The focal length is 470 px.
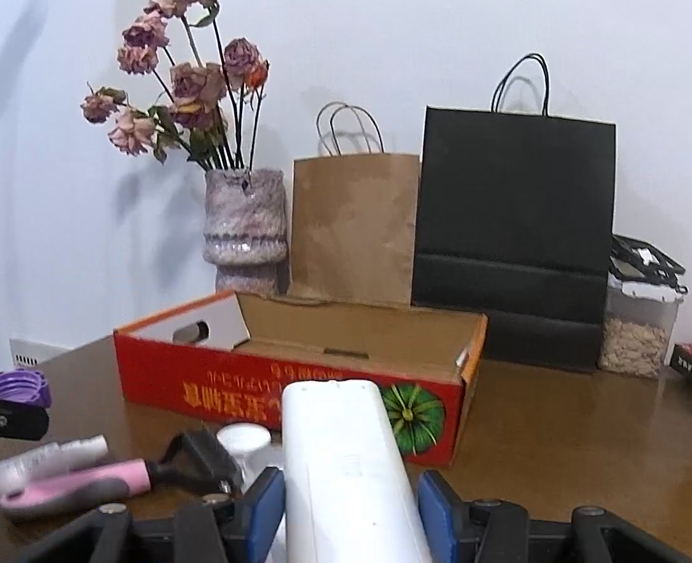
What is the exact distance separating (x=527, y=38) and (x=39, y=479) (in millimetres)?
790

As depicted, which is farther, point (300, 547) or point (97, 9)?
point (97, 9)

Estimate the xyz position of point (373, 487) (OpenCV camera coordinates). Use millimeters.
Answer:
(8, 57, 122)

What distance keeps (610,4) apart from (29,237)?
136.8 cm

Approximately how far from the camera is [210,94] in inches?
23.70

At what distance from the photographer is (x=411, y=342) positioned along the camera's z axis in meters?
0.550

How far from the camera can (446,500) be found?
0.100 metres

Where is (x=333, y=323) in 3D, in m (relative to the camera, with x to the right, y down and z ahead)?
(-0.016, 0.052, 0.583)

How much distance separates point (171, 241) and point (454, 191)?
0.568 metres

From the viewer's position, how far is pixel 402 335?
1.817 feet

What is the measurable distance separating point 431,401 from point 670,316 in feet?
1.366

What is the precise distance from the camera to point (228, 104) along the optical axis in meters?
0.718

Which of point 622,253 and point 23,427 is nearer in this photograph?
point 23,427

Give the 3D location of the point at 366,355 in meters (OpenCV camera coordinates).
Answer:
(0.025, 0.090, 0.573)

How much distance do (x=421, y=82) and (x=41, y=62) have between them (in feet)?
3.268

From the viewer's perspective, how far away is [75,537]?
0.067 meters

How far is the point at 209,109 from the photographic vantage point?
61.5 centimetres

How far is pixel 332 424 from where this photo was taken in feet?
0.506

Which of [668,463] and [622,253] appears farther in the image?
[622,253]

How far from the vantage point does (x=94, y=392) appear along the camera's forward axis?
0.446 m

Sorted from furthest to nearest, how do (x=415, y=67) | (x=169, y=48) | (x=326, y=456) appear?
1. (x=169, y=48)
2. (x=415, y=67)
3. (x=326, y=456)

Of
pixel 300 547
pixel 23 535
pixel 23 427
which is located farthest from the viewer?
pixel 23 535

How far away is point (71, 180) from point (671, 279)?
3.896 ft
